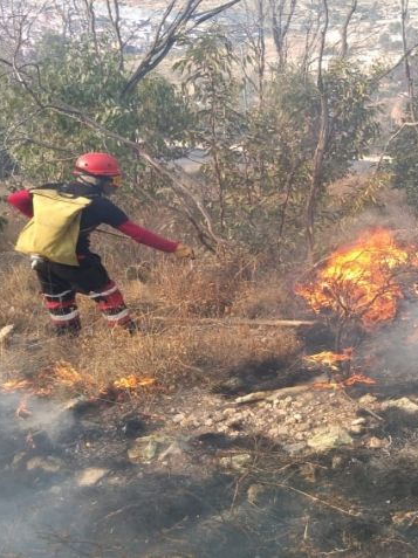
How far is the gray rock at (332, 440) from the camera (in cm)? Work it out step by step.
Opposite edges: (306, 444), (350, 433)
True size ≈ 32.5 cm
Size in the image = sqrt((350 - 306)^2 + (444 - 433)^2) = 45 px
Focal length ≈ 530 px
Distance = focal length * true size / size in the image = 530 * 32.5 / 45 = 382.8 cm
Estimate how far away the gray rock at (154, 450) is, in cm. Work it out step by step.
Opposite edges: (127, 454), (181, 443)
True size ≈ 39.6 cm
Size in the image = sqrt((181 - 127)^2 + (454 - 443)^2) = 55 px
Distance = focal length * true size / size in the image = 530 * 39.6 / 55 = 381.6 cm
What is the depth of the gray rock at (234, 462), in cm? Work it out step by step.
Opposite edges: (219, 461), (252, 459)
True size ≈ 22.4 cm
Size in the image = sqrt((252 - 219)^2 + (461 - 459)^2) = 33 px
Distance = focal length * true size / size in the image = 530 * 22.4 / 33 = 359.8 cm
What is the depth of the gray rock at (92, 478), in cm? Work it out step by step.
Opposite edges: (76, 481), (109, 470)
True size ≈ 22.8 cm
Size in the image = sqrt((109 - 76)^2 + (481 - 470)^2) = 35 px
Distance = focal length * true size / size in the image = 530 * 22.8 / 35 = 345.3 cm
